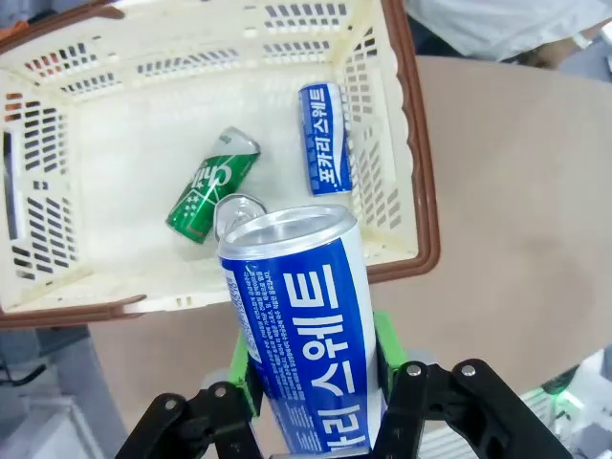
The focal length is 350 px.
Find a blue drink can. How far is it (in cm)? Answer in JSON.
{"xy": [301, 325], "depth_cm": 11.4}
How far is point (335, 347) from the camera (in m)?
0.117
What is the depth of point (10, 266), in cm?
23.5
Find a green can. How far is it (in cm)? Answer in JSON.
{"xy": [210, 185], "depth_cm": 36.6}
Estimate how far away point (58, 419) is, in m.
1.194
